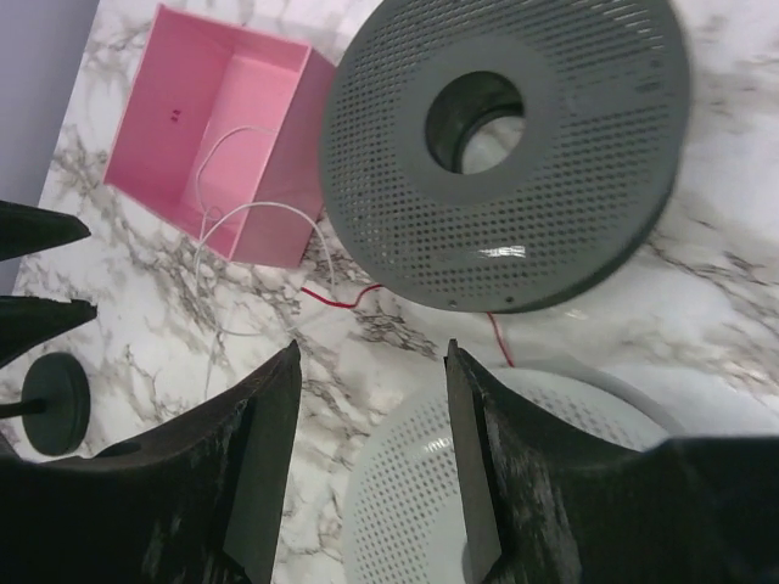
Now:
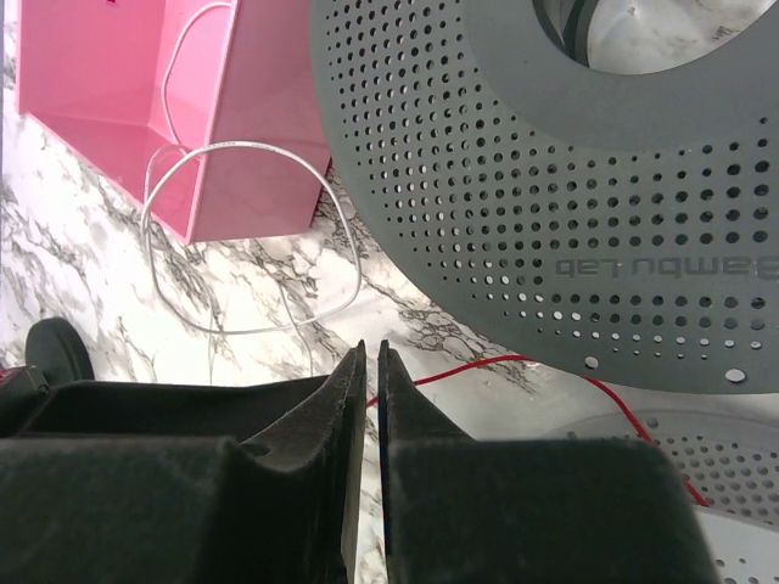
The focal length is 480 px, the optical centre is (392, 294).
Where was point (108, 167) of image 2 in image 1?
[169, 218]
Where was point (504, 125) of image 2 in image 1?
[413, 194]
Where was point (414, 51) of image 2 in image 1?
[372, 160]
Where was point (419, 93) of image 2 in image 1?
[373, 179]
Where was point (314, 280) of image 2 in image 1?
[298, 302]
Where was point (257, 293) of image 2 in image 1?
[254, 315]
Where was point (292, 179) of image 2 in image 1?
[292, 231]
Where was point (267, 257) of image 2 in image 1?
[264, 288]
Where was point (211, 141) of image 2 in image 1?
[253, 201]
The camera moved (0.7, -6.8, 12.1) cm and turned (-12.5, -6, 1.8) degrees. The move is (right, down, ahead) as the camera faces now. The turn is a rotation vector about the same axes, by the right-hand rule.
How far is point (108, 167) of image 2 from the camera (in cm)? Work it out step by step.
Same point in image 1: (169, 218)
Lens distortion: small
Corrected for the turn = (169, 218) rotated by (12.5, 6, -1.8) degrees = (213, 117)
Shift in x = 213 - 108 = 105 px
Pixels from centre = 213 - 392 = -179 px
Depth = (focal length × move right - pixels from centre × move ahead) / shift = (480 × 0.7 - (-179) × 12.1) / 105 = (336 - (-2165.9)) / 105 = 2501.9 / 105 = 23.8 cm
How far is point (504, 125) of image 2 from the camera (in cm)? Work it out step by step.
Same point in image 1: (413, 194)
Lens distortion: small
Corrected for the turn = (413, 194) rotated by (12.5, 6, -1.8) degrees = (462, 74)
Shift in y = 74 - 125 = -51 px
Pixels from centre = 74 - 294 = -220 px
Depth = (focal length × move down - pixels from centre × move ahead) / shift = (480 × (-6.8) - (-220) × 12.1) / (-51) = (-3264 - (-2662)) / (-51) = -602 / (-51) = 11.8 cm
